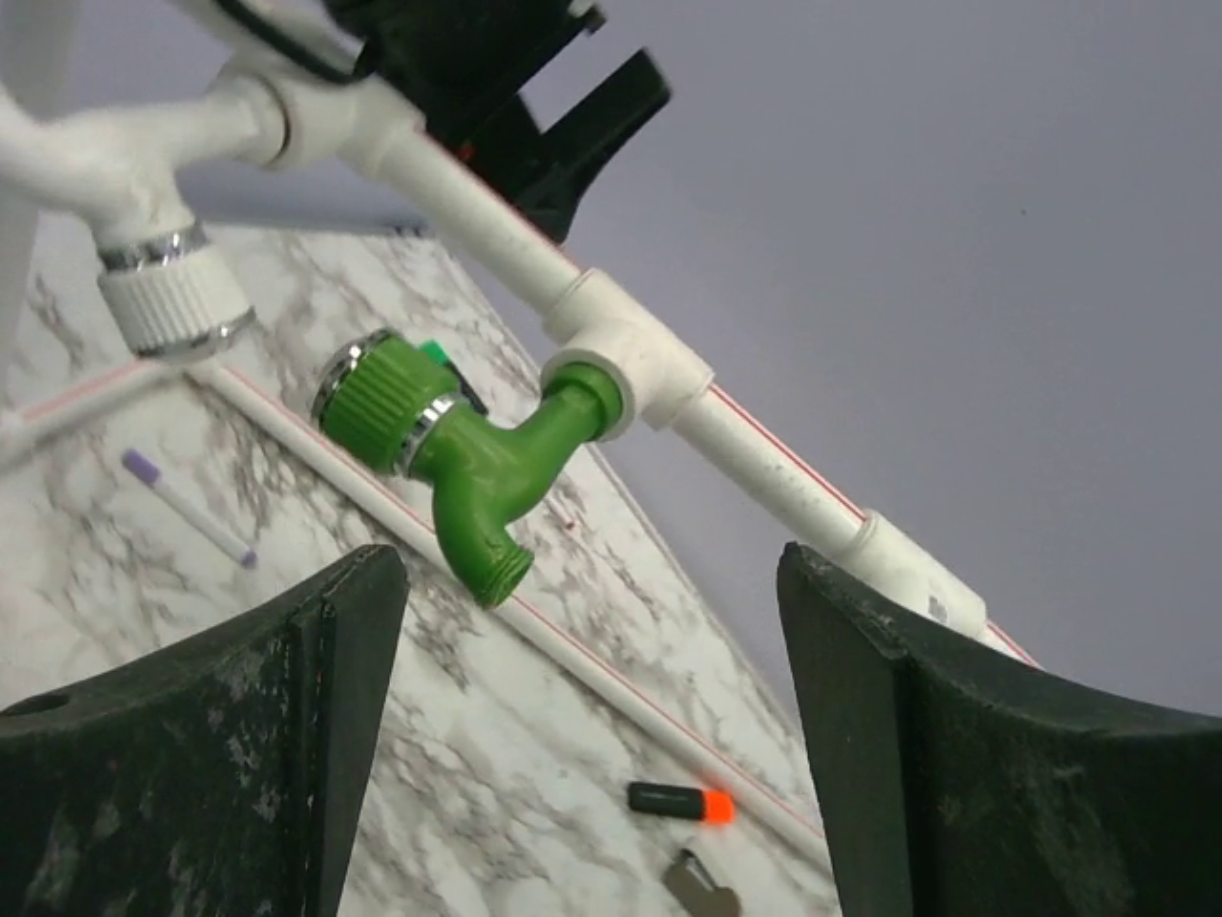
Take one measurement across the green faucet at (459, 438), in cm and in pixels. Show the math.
True size ≈ 7.0 cm
Edges: (330, 361), (547, 491)
Size in pixels = √((547 − 330)² + (491 − 361)²) = 253 px
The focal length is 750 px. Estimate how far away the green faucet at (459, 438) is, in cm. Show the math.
Distance = focal length × true size / size in pixels = 750 × 7.0 / 253 = 20.8 cm
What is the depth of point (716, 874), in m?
0.633
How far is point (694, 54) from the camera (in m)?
0.753
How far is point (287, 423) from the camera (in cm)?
63.0
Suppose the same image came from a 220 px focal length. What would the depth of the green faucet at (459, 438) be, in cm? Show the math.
Distance = focal length × true size / size in pixels = 220 × 7.0 / 253 = 6.1 cm
